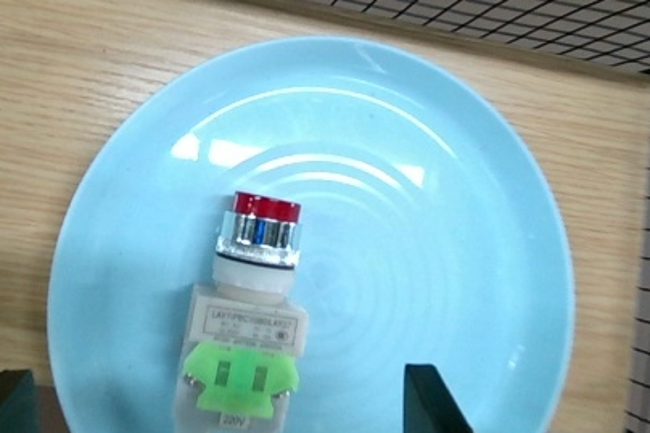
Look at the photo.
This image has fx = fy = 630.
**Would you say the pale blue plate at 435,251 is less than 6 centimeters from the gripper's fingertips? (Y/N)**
N

